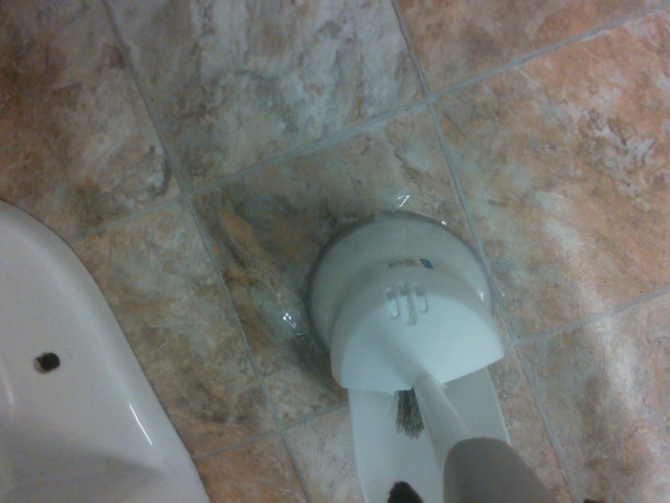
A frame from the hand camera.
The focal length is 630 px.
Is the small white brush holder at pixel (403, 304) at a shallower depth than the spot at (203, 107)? Yes.
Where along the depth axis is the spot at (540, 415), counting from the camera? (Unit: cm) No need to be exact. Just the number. 50
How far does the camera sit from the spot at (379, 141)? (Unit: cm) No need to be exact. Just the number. 47
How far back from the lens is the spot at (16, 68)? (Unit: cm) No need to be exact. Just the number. 48
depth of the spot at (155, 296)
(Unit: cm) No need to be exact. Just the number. 50
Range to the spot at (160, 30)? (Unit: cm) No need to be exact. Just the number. 47
